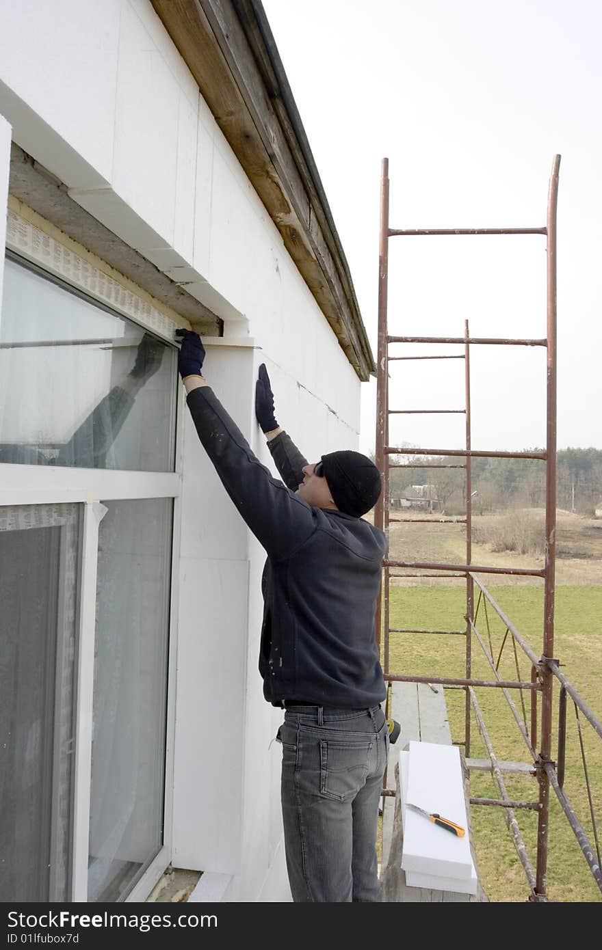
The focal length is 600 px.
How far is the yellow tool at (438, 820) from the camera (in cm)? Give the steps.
Opposite edges: (406, 803), (464, 836)
Real size parallel to the image plane ≈ 28.8 cm
Size in the image = √((464 − 406)² + (836 − 803)²) = 67 px
Distance from the camera = focal length × real size ÷ size in the image = 600 × 28.8 ÷ 67 = 257.9 cm
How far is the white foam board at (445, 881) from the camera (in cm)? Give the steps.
Opposite edges: (405, 881), (477, 885)
Real size parallel to the image plane ≈ 28.3 cm
Size in the image = √((477 − 405)² + (885 − 881)²) = 72 px
Distance from the camera = focal length × real size ÷ size in the image = 600 × 28.3 ÷ 72 = 235.8 cm
